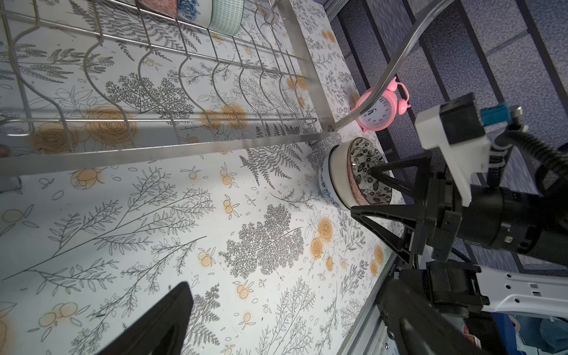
As far as I can tell, the pale green bowl at (226,15) is 0.237 m from the camera.
The range from the camera to the spot at (382,261) is 0.454 m.
The camera's distance to the spot at (225,21) comes out to 0.244 m.
The image puts the spot at (83,219) at a depth of 0.171 m.
From where the picture was taken, the spot at (91,293) is about 0.162 m away.
